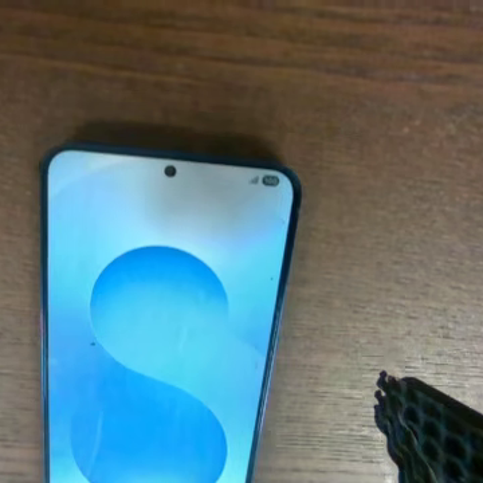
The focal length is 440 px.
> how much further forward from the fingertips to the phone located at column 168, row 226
4.9 centimeters or so.
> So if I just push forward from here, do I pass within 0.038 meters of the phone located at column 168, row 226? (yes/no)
yes
